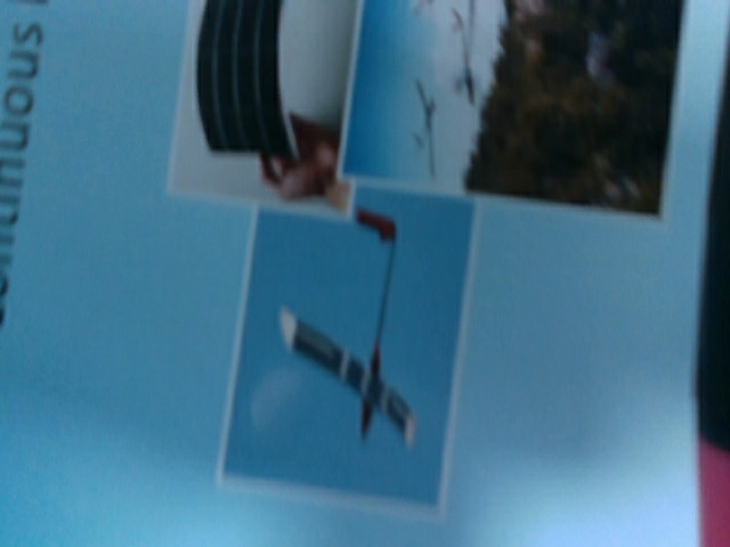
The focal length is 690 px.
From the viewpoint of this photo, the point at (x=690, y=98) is 9 cm away.
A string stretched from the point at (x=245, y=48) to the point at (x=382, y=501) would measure 6 cm.
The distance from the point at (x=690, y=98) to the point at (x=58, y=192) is 9 cm.
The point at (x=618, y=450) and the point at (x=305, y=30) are 7 cm apart.
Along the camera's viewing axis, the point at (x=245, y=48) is 9 cm out.
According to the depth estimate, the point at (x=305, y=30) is 9 cm from the camera.
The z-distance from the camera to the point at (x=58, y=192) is 9 cm.
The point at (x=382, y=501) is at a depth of 9 cm.
